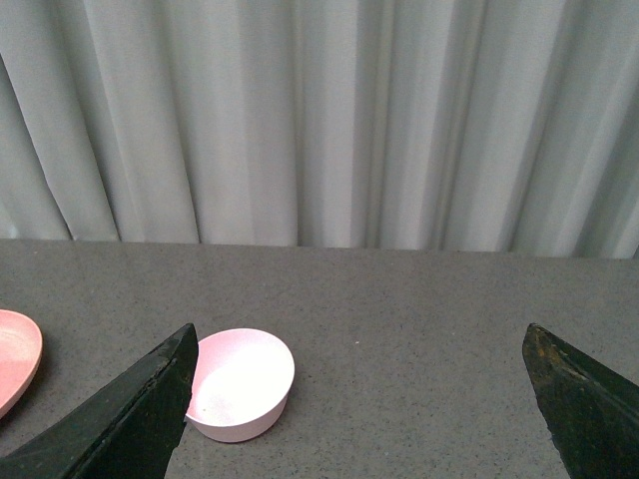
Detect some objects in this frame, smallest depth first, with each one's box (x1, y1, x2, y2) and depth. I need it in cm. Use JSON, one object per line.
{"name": "light pink cup", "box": [187, 328, 295, 443], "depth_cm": 45.6}
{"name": "light pink cup", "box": [0, 309, 43, 418], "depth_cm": 49.1}
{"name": "gray curtain", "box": [0, 0, 639, 257], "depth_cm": 62.1}

